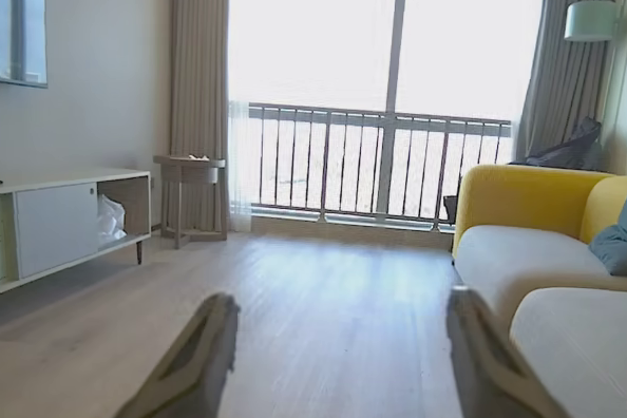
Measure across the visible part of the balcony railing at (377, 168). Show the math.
True size ≈ 72.4 cm
Edges: (374, 217), (381, 112)
Size in pixels = √((381 - 374)² + (217 - 112)²) = 105 px
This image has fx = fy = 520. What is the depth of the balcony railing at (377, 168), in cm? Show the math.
Distance = focal length × true size / size in pixels = 520 × 72.4 / 105 = 358.6 cm
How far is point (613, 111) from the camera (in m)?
3.063
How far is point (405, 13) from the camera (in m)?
3.434
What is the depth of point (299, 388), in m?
1.550
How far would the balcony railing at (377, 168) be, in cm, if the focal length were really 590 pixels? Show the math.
Distance = focal length × true size / size in pixels = 590 × 72.4 / 105 = 406.8 cm
